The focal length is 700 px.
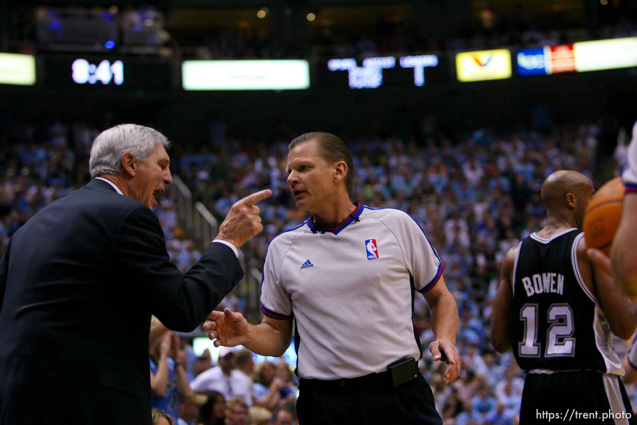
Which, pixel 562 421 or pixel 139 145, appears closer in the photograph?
pixel 139 145

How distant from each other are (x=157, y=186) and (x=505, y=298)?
212 centimetres

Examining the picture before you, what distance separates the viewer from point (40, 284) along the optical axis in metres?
2.68

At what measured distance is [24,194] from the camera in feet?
50.9

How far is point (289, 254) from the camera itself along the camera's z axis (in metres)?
3.41

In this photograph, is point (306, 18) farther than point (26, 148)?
Yes

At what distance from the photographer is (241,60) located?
72.2ft

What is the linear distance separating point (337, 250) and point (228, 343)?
2.17 feet

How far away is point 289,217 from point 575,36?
470 inches

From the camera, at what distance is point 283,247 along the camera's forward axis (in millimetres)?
3463

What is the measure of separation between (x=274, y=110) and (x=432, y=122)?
18.3 ft

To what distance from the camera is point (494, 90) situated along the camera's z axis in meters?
25.1

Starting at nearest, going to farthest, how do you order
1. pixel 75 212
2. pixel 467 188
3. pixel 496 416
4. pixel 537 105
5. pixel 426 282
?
pixel 75 212
pixel 426 282
pixel 496 416
pixel 467 188
pixel 537 105

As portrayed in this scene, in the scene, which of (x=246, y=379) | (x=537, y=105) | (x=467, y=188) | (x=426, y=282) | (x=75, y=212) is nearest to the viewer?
(x=75, y=212)

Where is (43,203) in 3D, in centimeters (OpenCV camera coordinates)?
(-597, -20, 1529)

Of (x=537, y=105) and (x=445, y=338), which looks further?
(x=537, y=105)

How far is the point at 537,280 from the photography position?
12.7ft

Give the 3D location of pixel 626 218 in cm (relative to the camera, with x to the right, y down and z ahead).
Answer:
(91, 2, 208)

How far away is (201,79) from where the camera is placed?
21.8 metres

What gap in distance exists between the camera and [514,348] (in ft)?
13.1

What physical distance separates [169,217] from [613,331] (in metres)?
14.0

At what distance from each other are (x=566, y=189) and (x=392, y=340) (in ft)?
4.93

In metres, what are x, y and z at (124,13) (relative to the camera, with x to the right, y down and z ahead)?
(-5.95, -6.08, 21.58)
